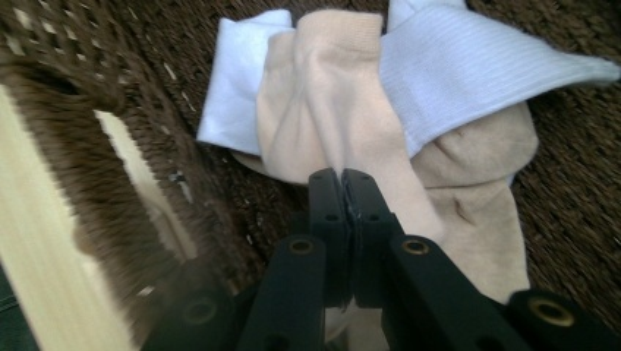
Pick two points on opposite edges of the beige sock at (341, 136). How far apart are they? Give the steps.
Real span ≈ 6.7 cm
Edge pixels: (262, 159), (399, 120)
Span in pixels = √((399 − 262)² + (159 − 120)²) = 142 px
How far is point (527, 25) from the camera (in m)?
0.181
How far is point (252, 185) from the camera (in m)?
0.198
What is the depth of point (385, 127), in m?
0.136
